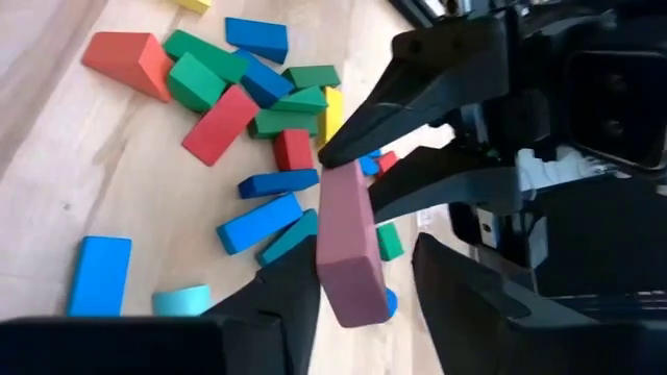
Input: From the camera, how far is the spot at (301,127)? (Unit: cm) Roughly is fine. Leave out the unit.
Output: 34
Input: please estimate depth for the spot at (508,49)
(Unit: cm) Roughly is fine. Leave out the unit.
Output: 14
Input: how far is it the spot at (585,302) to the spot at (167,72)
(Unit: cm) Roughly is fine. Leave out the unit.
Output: 146
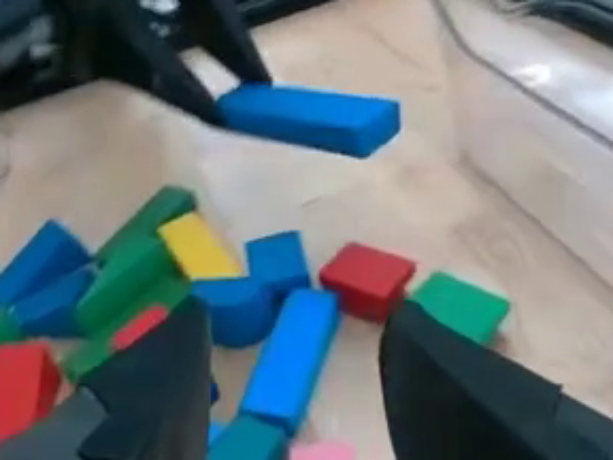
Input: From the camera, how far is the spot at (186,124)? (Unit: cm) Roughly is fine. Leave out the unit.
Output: 54
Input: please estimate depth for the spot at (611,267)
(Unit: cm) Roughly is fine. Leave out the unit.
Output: 34
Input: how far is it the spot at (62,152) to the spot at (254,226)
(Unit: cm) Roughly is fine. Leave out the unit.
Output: 22
